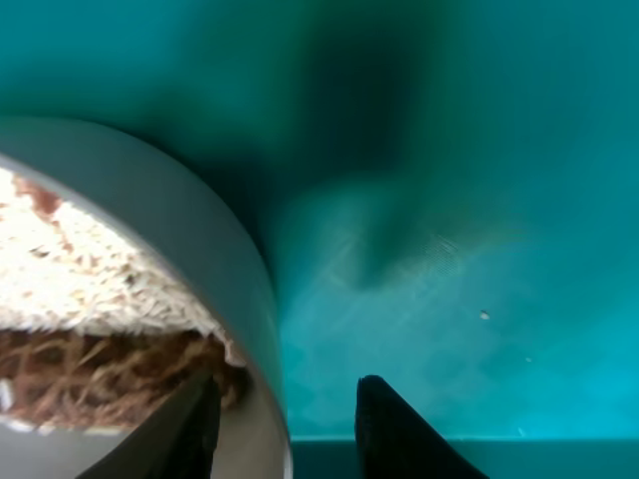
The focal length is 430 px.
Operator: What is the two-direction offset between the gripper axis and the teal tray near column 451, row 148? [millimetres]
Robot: right by 36mm, then up by 49mm
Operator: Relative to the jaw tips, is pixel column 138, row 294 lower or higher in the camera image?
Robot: higher
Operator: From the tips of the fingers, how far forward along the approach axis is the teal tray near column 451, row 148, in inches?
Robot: 0.8in
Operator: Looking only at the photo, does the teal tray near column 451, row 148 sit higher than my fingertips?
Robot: yes
